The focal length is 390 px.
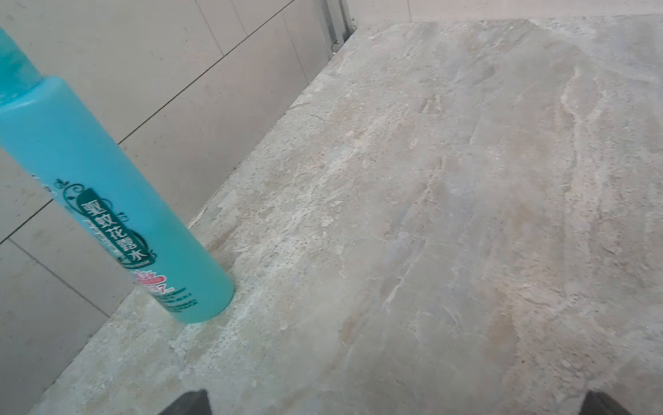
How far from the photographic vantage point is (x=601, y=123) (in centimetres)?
23.1

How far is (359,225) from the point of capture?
24.8 centimetres

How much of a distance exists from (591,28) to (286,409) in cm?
37.2

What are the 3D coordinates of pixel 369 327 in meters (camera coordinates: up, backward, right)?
(-0.056, -0.200, 0.021)

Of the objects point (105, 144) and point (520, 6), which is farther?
point (520, 6)

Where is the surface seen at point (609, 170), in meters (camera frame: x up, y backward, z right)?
(0.020, -0.206, 0.166)

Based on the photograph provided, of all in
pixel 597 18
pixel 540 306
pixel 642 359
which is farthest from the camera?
pixel 597 18

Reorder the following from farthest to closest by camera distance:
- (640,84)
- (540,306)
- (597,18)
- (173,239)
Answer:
(597,18)
(640,84)
(173,239)
(540,306)

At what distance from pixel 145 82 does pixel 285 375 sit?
22.0 cm

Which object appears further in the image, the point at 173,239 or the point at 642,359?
the point at 173,239

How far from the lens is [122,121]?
295mm

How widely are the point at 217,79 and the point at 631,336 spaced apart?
0.332 meters

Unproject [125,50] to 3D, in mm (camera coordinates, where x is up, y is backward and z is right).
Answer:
(102, -290, -138)

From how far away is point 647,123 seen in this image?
0.717 ft

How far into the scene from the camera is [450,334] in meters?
0.182

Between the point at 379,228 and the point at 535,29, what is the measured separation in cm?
25.9

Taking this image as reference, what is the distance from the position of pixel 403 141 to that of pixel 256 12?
0.186 m

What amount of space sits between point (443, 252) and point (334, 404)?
89 mm

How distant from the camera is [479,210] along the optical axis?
0.726 ft

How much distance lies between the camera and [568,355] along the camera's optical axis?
6.15 inches

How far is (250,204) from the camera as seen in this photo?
0.990ft

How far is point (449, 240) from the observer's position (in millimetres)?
216

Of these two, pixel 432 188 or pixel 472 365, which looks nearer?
pixel 472 365
